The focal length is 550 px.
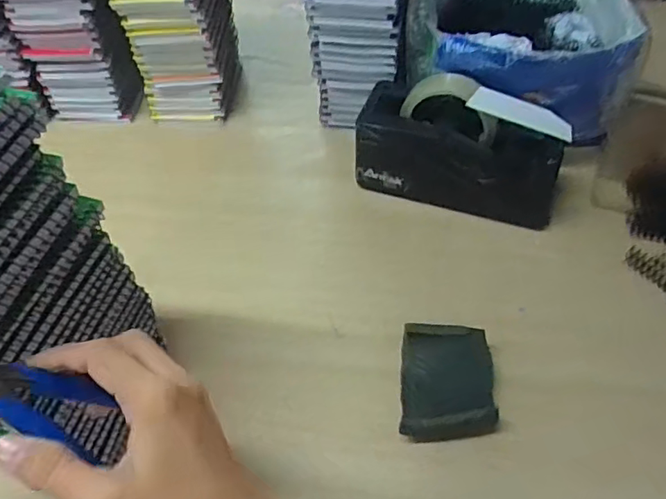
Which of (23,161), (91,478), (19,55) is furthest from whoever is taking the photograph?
(19,55)

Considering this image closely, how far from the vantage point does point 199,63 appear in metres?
0.64

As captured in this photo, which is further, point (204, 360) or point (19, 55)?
point (19, 55)

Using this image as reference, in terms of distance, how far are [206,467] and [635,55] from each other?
535 mm

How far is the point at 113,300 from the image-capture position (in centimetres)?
39.9

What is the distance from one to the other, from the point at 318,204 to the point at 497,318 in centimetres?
23.1

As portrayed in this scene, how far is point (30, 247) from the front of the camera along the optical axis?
0.30 metres

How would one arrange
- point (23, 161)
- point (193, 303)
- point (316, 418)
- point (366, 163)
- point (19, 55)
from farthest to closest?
point (19, 55) > point (366, 163) > point (193, 303) > point (316, 418) > point (23, 161)

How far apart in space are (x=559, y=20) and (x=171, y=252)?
1.708ft

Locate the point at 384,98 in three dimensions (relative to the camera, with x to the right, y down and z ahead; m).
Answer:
(0.053, -0.155, 0.569)

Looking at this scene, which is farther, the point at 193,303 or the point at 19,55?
the point at 19,55

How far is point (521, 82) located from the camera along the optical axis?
21.49 inches

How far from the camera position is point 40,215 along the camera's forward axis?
30.8 cm

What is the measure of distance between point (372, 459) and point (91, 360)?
9.65 inches

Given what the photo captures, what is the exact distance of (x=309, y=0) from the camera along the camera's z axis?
1.813 feet

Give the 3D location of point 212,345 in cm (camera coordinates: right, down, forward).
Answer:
(-10.8, 8.6, 49.9)

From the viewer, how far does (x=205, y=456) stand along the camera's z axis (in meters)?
0.26

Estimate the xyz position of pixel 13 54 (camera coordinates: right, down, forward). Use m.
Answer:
(-0.375, -0.229, 0.651)

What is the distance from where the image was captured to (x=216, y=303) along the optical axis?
52.4cm

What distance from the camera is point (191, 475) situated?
9.82 inches

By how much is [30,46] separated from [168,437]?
57.2cm

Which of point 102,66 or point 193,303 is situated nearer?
point 193,303

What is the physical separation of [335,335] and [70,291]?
9.12 inches
